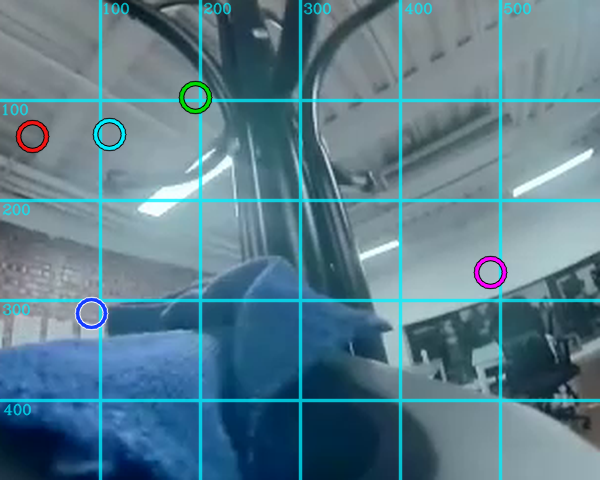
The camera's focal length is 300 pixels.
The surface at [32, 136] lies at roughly 1.76 m from the camera.
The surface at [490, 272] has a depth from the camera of 4.46 m.
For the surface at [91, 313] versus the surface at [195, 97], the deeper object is the surface at [91, 313].
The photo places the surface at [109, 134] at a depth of 2.00 m.
